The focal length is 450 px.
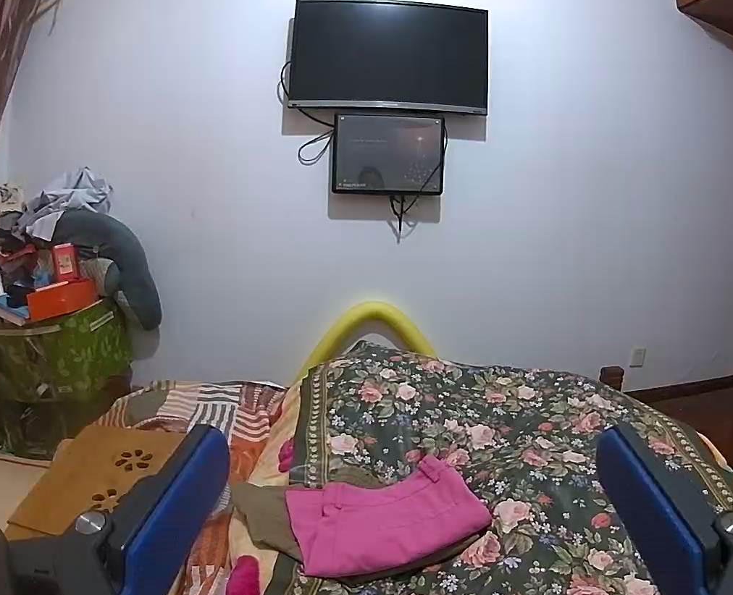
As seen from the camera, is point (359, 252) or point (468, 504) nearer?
point (468, 504)

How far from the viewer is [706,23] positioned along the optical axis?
4.910 ft

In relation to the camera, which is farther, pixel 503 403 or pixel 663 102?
pixel 663 102

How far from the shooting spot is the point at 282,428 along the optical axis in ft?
2.952

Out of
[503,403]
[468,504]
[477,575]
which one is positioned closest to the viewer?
[477,575]

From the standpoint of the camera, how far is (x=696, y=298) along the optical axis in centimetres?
183.6

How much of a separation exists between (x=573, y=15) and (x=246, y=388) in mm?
1929

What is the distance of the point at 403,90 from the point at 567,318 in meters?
1.172

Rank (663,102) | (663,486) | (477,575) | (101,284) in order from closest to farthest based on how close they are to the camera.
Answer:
(663,486), (477,575), (101,284), (663,102)

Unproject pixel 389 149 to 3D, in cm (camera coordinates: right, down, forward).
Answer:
(7.5, -53.0, 153.6)

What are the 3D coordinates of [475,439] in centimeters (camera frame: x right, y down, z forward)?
(19.8, 26.2, 77.7)

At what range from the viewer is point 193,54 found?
1.487 metres

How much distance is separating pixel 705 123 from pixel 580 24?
0.840 m

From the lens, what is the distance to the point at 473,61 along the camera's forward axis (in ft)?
4.850

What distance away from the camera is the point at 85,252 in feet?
4.616

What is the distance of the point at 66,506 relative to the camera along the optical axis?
0.569 metres

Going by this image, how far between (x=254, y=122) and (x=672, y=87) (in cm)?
190.3

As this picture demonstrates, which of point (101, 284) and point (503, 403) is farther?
point (101, 284)

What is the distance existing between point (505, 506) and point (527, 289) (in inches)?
53.20

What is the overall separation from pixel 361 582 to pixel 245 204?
4.634ft

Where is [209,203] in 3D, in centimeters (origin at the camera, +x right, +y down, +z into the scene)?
(-60.7, -35.7, 161.7)

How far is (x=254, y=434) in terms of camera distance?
998 mm

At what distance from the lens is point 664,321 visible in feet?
6.070
